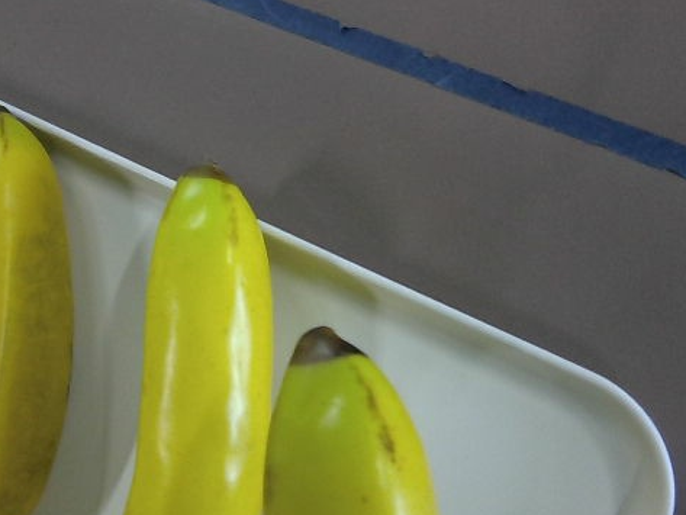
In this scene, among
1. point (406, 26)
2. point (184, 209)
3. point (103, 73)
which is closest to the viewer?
point (184, 209)

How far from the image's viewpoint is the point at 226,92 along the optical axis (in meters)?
0.246

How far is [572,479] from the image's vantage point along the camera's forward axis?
20.5cm

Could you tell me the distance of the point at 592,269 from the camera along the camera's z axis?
0.213 meters

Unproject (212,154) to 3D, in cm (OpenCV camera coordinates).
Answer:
(-4.8, -3.8, 24.5)

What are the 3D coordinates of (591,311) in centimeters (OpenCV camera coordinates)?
(7.7, 1.7, 21.2)

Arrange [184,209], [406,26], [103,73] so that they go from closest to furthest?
[184,209] → [406,26] → [103,73]

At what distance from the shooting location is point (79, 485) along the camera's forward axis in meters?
0.242

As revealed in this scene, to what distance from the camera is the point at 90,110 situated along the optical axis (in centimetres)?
25.8

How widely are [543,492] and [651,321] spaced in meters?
0.061

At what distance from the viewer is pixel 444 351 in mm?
218

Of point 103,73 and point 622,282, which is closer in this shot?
point 622,282

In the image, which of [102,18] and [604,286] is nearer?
[604,286]

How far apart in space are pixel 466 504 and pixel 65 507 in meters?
0.143

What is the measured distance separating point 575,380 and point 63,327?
173 mm

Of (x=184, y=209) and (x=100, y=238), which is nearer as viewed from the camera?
(x=184, y=209)

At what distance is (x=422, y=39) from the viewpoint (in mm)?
232

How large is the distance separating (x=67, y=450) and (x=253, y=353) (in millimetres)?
98

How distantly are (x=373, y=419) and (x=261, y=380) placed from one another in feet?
0.239

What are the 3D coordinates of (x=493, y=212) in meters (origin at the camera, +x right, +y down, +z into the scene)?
(0.049, -0.015, 0.221)

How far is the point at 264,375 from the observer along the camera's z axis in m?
0.202

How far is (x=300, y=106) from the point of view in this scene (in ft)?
0.786

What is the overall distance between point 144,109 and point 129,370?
98 millimetres
